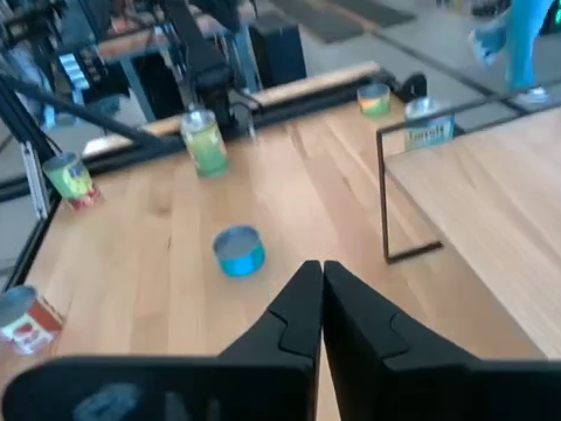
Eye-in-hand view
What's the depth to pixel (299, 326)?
About 6 centimetres.
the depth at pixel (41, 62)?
About 192 centimetres.
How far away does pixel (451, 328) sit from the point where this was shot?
About 37 centimetres.
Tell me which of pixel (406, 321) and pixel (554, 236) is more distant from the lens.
Pixel (554, 236).
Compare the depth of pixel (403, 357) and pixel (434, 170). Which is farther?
Pixel (434, 170).
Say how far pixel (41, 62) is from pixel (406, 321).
About 236 centimetres.
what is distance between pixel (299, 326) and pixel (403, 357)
About 2 centimetres.
